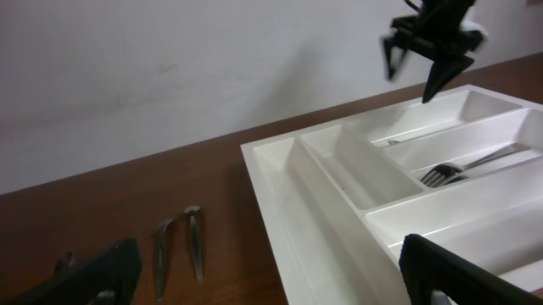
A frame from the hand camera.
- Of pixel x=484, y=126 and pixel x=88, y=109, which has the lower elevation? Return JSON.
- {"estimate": "pixel x=484, y=126"}
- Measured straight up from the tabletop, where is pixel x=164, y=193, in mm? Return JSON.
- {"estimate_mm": 0}
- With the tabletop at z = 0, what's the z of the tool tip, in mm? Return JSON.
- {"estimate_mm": 177}
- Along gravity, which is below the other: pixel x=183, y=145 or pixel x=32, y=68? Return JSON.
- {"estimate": "pixel x=183, y=145"}
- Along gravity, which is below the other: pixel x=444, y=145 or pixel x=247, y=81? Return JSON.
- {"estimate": "pixel x=444, y=145"}
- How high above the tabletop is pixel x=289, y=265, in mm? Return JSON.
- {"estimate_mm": 47}
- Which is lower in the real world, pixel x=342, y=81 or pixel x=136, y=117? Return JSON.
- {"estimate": "pixel x=342, y=81"}
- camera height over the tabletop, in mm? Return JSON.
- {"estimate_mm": 252}
